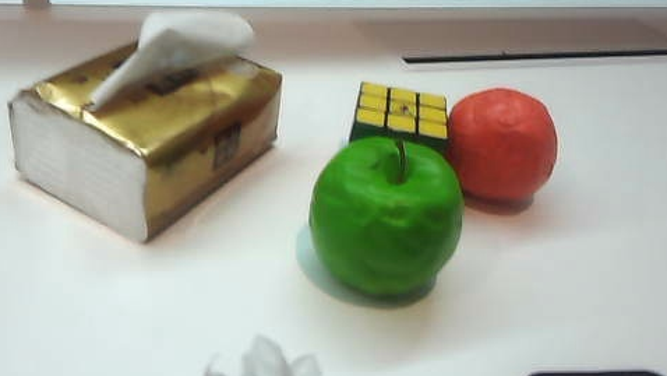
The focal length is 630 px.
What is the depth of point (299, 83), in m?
0.530
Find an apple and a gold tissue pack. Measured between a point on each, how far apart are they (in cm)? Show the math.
Apple: pixel (387, 201), depth ≈ 29.8 cm
Gold tissue pack: pixel (133, 162), depth ≈ 32.0 cm
Difference across the image ≈ 12.7 cm
Depth difference = 32.0 - 29.8 = 2.2 cm
Distance = √(difference across the image² + depth difference²) = √(12.7² + 2.2²) = 12.9 cm
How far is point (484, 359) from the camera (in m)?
0.310
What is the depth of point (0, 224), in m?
0.343
